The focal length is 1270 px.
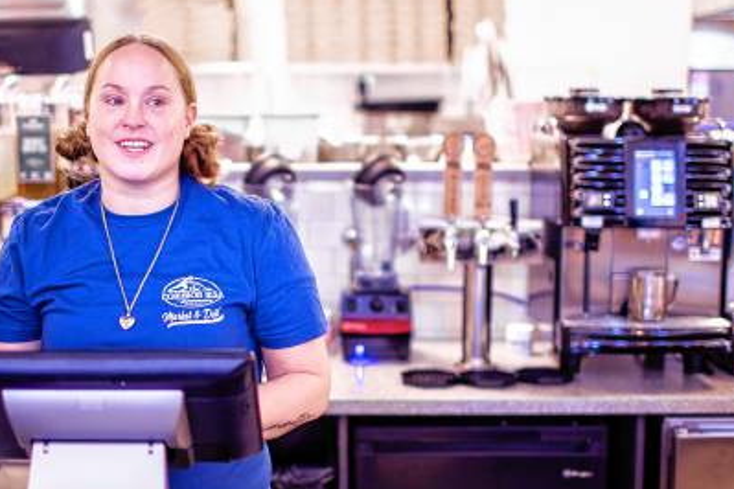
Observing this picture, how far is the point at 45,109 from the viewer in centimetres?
383

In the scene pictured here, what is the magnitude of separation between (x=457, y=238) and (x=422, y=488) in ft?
2.64

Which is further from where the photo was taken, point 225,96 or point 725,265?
point 225,96

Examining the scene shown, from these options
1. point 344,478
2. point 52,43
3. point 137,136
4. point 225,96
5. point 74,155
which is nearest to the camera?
point 137,136

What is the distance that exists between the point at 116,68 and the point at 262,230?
1.27 feet

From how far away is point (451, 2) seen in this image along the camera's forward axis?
6923 millimetres

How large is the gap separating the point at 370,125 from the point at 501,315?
3.00 m

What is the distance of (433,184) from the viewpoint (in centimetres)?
445

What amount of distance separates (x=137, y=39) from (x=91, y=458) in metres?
0.95

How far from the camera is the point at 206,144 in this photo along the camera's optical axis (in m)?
2.45

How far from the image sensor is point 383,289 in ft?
13.7

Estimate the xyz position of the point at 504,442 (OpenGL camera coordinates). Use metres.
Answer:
(0.40, -0.58, -3.72)

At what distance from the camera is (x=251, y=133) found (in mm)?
5065

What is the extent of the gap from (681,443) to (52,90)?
2.16m

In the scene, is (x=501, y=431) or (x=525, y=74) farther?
(x=525, y=74)

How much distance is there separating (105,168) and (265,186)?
196cm

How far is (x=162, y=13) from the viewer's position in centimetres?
682

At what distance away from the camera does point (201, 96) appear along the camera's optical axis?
23.5 feet

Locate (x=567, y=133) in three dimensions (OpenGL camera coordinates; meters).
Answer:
(0.62, 0.35, -4.00)

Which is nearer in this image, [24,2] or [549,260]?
[549,260]

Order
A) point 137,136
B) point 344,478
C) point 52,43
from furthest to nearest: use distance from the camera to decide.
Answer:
point 52,43 > point 344,478 > point 137,136

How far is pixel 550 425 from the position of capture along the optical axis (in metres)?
3.74

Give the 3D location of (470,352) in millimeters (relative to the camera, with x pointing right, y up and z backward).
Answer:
(324, -340, -4010)
